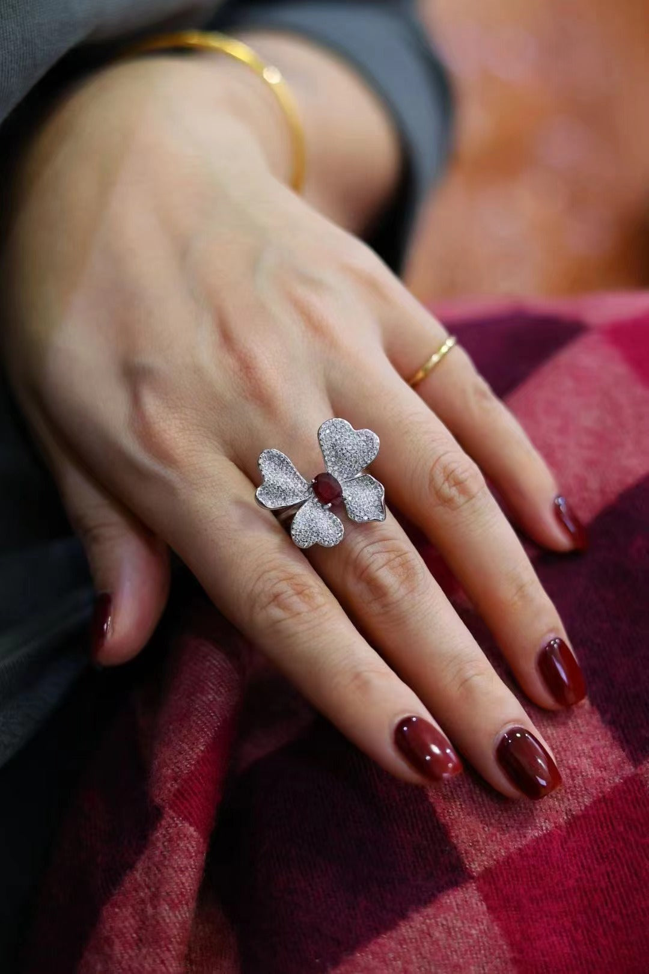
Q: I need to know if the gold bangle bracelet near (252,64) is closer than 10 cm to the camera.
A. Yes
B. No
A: B. No
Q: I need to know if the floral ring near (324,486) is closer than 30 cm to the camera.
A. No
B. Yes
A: B. Yes
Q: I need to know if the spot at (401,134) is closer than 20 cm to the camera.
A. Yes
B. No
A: B. No
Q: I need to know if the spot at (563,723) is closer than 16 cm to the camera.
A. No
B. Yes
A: A. No
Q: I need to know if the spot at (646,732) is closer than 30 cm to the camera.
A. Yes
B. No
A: A. Yes
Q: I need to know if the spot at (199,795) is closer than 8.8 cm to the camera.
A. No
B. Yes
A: A. No
